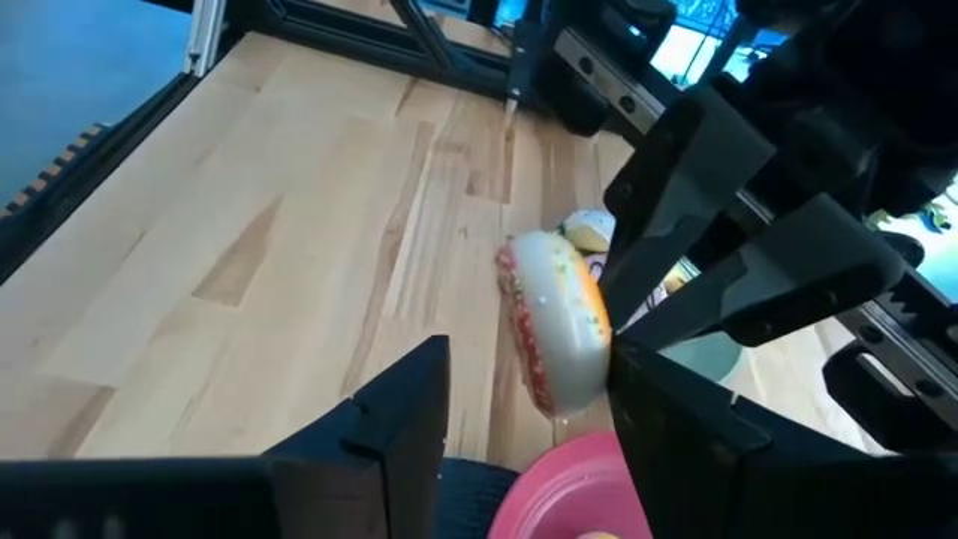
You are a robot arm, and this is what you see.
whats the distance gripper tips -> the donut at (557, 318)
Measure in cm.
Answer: About 1.2 cm from the donut at (557, 318).
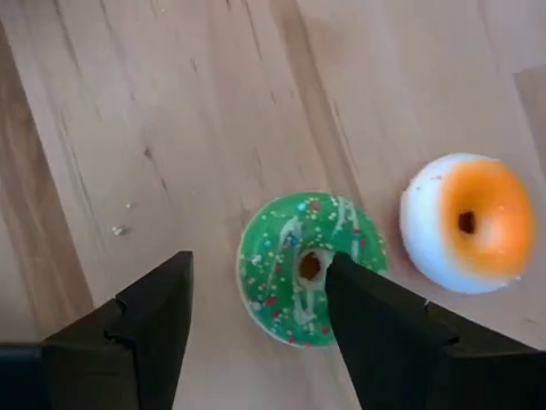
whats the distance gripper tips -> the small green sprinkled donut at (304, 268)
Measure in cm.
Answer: About 1.2 cm from the small green sprinkled donut at (304, 268).
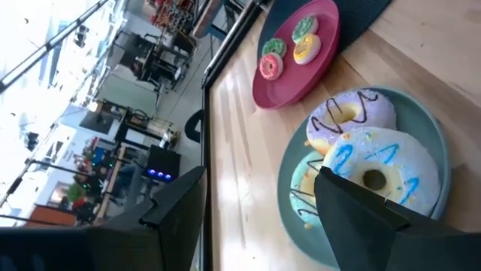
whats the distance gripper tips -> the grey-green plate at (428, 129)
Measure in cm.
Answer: About 17.0 cm from the grey-green plate at (428, 129).
